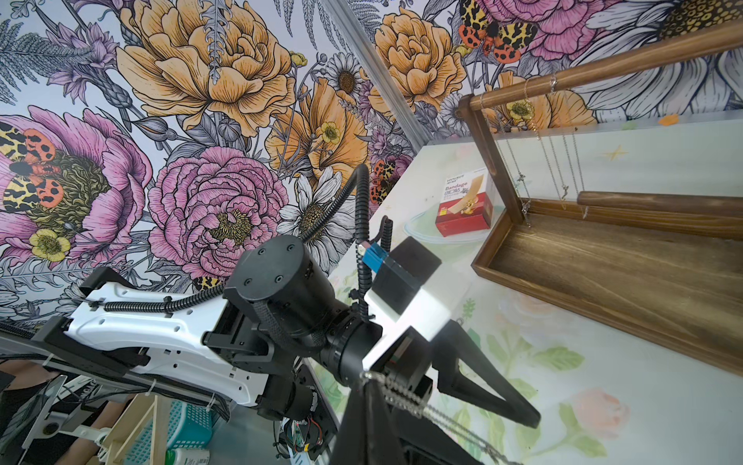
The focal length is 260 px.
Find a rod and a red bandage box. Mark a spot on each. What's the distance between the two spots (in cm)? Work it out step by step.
Rod: pixel (656, 59), depth ≈ 21.3 cm
Red bandage box: pixel (465, 207), depth ≈ 53.6 cm
Offset in the image plane ≈ 7.9 cm
Depth offset = 53.6 - 21.3 = 32.3 cm
Straight-line distance = sqrt(offset in the image plane^2 + depth offset^2) = sqrt(7.9^2 + 32.3^2) = 33.3 cm
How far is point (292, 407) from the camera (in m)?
0.504
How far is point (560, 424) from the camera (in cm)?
31.0
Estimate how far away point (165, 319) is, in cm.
29.0
